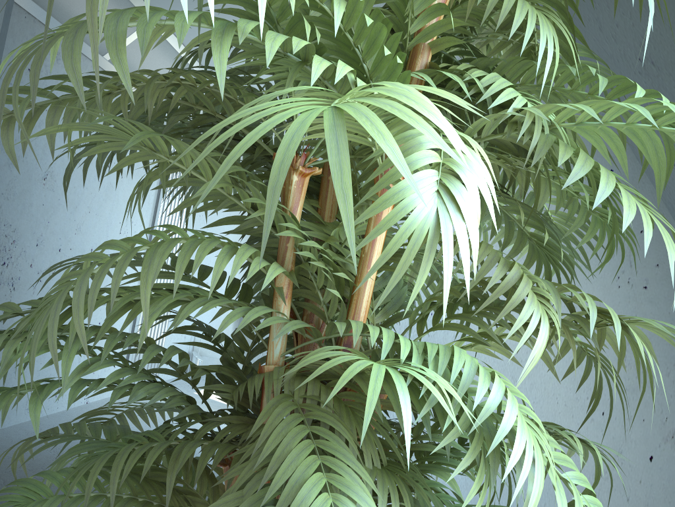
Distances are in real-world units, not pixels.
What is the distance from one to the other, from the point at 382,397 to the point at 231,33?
1.54 feet

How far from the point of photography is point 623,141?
2.67 ft

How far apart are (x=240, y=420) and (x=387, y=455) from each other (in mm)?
194

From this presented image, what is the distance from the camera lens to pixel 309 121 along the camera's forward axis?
0.28 metres

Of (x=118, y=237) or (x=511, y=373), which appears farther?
(x=118, y=237)

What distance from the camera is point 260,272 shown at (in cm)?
95

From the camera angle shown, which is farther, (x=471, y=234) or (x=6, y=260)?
(x=6, y=260)

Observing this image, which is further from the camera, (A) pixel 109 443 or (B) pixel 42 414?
(B) pixel 42 414

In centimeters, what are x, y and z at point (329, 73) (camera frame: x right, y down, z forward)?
(-1, -18, 59)

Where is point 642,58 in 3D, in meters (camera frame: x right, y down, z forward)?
(0.76, -0.49, 1.46)

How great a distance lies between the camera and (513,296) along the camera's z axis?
62 cm

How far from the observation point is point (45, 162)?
202 centimetres

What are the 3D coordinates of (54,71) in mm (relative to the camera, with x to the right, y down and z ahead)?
(-989, -635, 2043)

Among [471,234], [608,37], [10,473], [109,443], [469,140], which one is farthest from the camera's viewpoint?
[10,473]

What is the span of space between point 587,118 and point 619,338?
0.25 meters

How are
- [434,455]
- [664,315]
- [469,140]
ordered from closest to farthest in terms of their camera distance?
[469,140] < [434,455] < [664,315]

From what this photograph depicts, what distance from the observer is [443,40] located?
2.25 ft

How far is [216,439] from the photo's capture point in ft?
2.25

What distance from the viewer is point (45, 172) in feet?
6.61

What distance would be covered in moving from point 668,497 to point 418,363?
58.4 inches

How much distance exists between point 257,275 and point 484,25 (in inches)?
22.3

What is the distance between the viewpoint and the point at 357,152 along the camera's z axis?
29.2 inches

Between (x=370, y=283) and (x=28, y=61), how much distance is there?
1.38 feet
